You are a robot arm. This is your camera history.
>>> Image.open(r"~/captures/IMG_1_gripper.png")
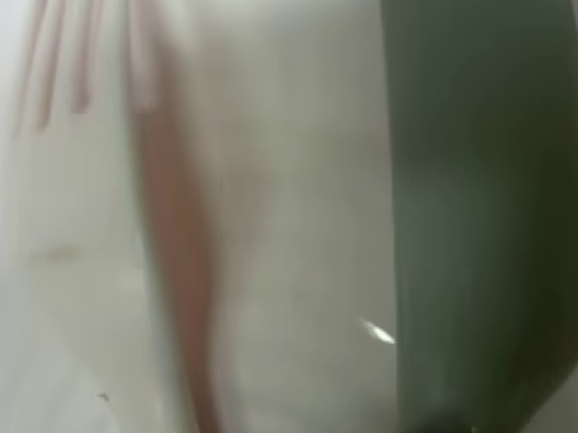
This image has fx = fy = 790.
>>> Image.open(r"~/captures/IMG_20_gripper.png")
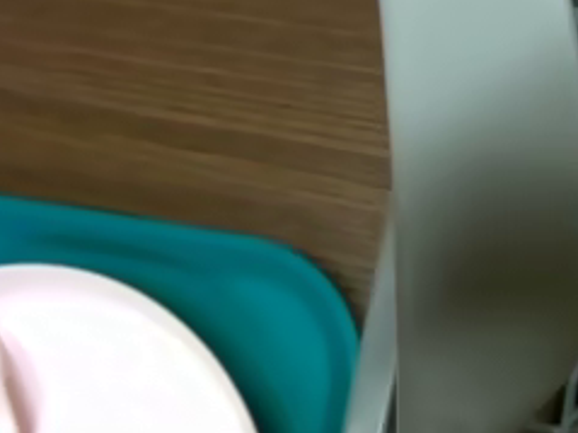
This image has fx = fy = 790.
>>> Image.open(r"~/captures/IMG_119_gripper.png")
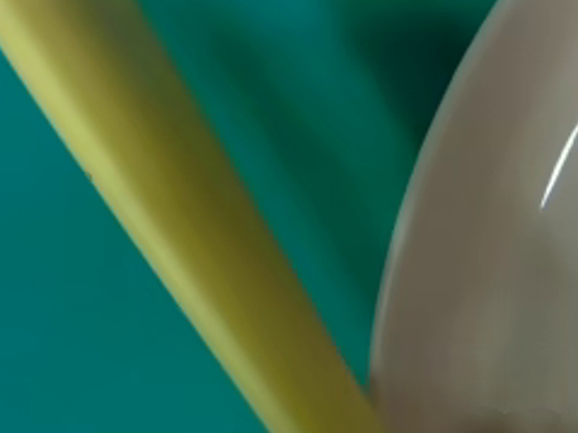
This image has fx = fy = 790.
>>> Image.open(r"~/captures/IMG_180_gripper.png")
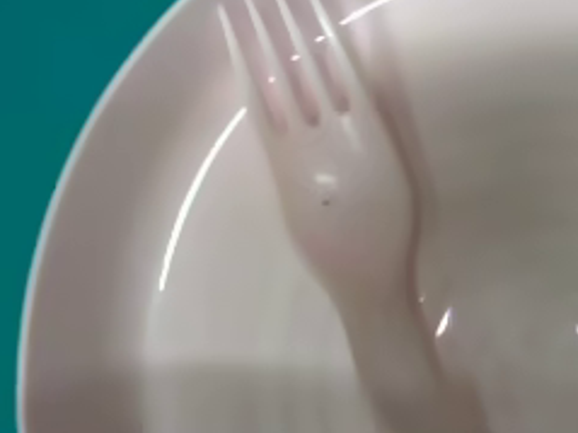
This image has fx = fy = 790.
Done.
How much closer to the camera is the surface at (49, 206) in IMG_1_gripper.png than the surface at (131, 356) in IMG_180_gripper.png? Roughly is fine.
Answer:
48 mm
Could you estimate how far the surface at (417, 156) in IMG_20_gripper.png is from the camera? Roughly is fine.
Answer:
~95 mm
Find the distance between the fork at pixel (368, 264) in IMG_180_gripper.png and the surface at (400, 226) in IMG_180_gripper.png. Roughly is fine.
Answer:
~10 mm
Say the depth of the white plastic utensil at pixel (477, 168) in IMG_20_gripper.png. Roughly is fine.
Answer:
~93 mm
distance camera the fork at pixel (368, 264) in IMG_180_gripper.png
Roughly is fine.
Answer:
~152 mm
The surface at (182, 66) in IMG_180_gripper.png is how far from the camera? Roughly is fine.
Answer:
~151 mm
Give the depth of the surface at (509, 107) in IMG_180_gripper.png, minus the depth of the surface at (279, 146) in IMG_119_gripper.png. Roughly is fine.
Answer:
24 mm
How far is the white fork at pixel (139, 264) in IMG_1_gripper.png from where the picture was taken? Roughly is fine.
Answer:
~106 mm
